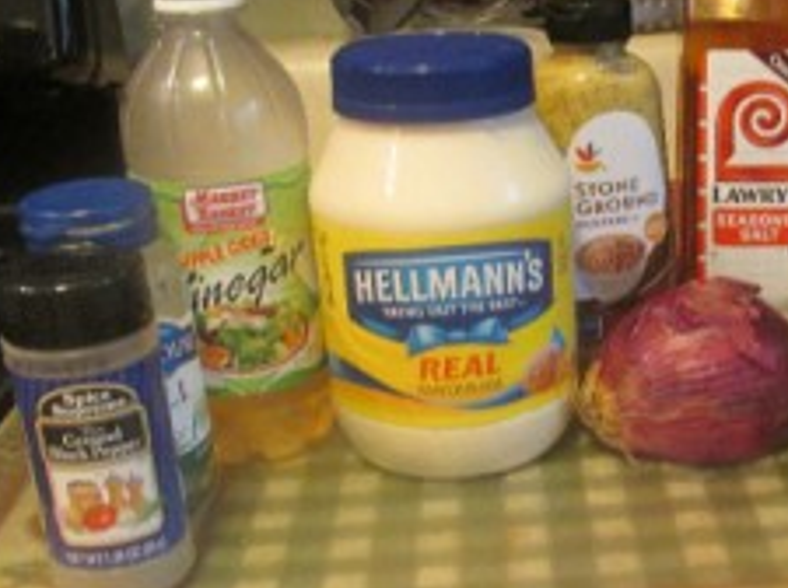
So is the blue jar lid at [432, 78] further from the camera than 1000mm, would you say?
Nope
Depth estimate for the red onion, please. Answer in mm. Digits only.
913
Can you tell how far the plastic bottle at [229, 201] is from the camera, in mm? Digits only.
900
